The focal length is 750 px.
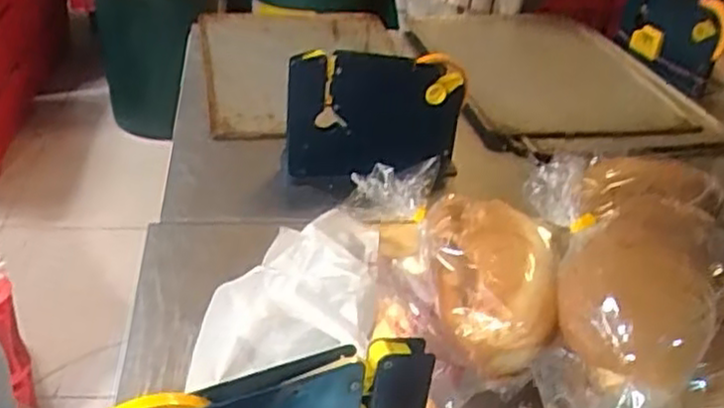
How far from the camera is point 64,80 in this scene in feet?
8.009

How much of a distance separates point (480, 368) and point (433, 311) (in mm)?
114

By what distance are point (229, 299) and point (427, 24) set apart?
33.91 inches

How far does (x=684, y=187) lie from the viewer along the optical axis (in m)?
0.806

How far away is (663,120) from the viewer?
1.086 metres

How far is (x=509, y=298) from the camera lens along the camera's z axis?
613mm

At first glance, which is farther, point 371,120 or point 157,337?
point 371,120

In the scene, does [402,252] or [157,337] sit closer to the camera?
[157,337]

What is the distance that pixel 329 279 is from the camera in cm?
69.2

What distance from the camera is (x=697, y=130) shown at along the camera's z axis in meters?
1.081

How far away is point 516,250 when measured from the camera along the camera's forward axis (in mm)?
687

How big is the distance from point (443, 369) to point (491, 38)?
0.813 m

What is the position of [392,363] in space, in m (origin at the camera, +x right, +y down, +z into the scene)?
(0.019, 0.102, 0.476)

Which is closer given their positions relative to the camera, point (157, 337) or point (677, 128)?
point (157, 337)

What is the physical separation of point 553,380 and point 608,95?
63.9cm

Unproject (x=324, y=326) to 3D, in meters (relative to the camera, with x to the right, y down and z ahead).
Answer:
(-0.030, 0.098, 0.601)

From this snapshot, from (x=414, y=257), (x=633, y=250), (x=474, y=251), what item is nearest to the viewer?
(x=633, y=250)

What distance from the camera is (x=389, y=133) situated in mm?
917

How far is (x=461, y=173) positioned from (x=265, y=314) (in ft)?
1.438

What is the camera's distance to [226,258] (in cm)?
75.1

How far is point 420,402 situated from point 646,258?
214 mm

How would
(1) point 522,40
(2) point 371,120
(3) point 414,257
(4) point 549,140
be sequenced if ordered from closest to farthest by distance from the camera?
(3) point 414,257 → (2) point 371,120 → (4) point 549,140 → (1) point 522,40

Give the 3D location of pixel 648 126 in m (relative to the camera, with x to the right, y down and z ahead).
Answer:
(0.411, -0.111, 1.090)
